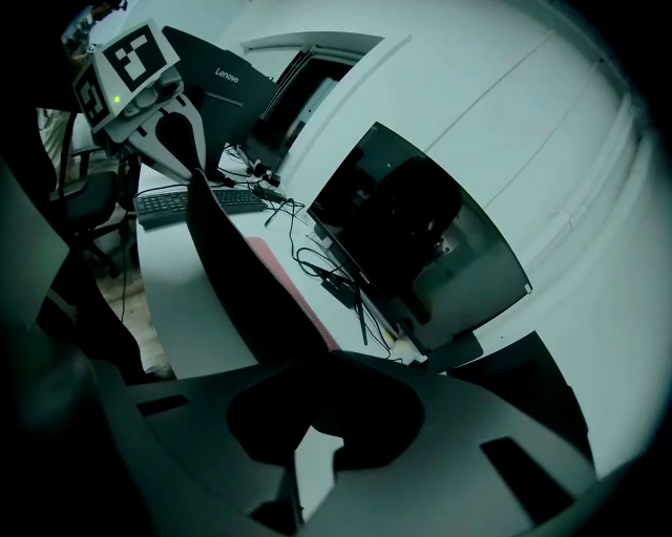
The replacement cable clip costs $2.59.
Tell me if the mat @ (279, 269) is beyond 0.2 meters from the camera.
Answer:
Yes
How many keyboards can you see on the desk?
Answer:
Just one
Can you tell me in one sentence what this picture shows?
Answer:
A wide fisheye view shows a white desk with a keyboard, tangled black cables and a dark screen against a white wall, along with a device carrying black-and-white square markers at the upper left.
Estimate how far from the lens the spot at pixel (316, 248) is. No need to be exact.
Answer:
~0.62 meters
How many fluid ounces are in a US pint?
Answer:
16 US fluid ounces
Which is farther away in this picture, the spot at pixel (223, 180) or the spot at pixel (230, 153)?
Answer:
The spot at pixel (230, 153)
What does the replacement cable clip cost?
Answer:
The replacement cable clip costs $2.59.
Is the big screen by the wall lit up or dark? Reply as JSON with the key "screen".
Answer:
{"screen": "dark"}
